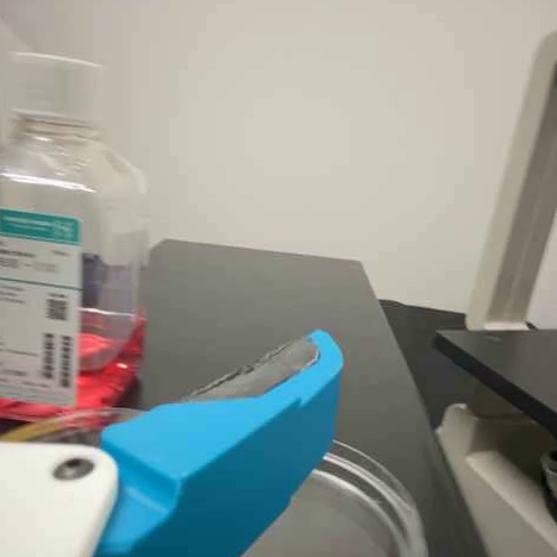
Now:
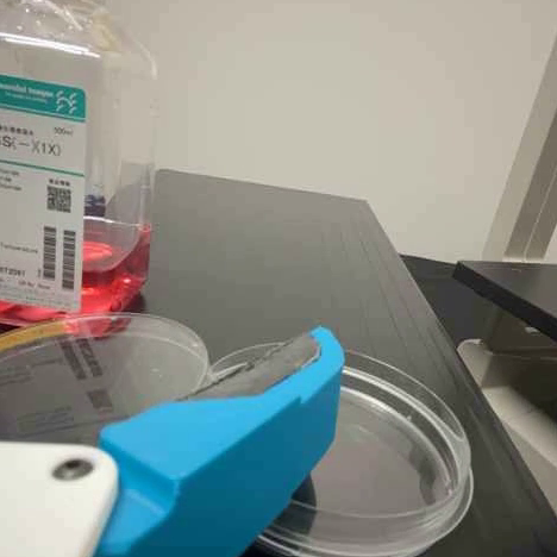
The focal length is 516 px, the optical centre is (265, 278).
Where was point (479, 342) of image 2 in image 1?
[464, 407]
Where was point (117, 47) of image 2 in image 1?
[109, 176]
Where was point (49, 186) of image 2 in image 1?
[48, 299]
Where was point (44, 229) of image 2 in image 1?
[44, 335]
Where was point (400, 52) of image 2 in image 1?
[391, 112]
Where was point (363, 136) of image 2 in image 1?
[361, 190]
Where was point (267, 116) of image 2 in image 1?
[267, 175]
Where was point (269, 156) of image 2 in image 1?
[271, 213]
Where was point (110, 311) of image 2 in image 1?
[102, 405]
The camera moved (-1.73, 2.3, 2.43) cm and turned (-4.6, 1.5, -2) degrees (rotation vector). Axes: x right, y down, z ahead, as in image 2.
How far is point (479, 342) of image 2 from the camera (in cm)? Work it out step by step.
Same point in image 1: (464, 407)
Lens distortion: small
With the camera's turn undone = (464, 407) rotated by (4.6, -1.5, 2) degrees = (442, 369)
Disparity in x = 442 - 479 = -37 px
Pixels from centre = 442 - 265 = 177 px
Depth = (focal length * move right - pixels from centre * move ahead) / disparity = (516 * (-1.73) - 177 * 2.43) / (-37) = (-892.68 - 430.11) / (-37) = -1322.79 / (-37) = 35.8 cm
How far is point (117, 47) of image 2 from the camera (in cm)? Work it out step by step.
Same point in image 1: (109, 176)
Lens distortion: small
With the camera's turn undone = (109, 176) rotated by (4.6, -1.5, 2) degrees = (95, 125)
Disparity in y = 125 - 47 = 78 px
Pixels from centre = 125 - 278 = -153 px
Depth = (focal length * move down - pixels from centre * move ahead) / disparity = (516 * 2.3 - (-153) * 2.43) / 78 = (1186.8 - (-371.79)) / 78 = 1558.59 / 78 = 20.0 cm
